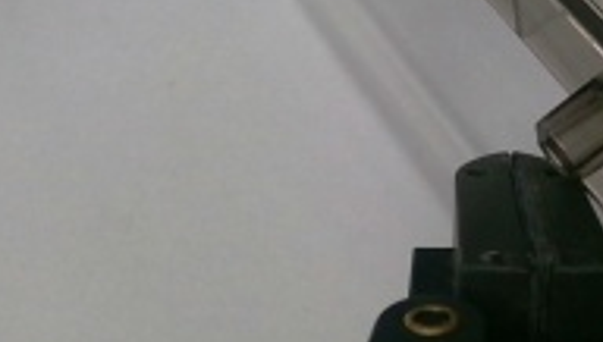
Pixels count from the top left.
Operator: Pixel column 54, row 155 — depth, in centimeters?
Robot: 17.0
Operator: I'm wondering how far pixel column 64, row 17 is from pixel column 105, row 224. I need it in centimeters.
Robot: 5.8
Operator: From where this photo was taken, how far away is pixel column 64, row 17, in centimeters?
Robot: 18.4
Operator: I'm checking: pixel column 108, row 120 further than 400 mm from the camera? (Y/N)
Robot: N
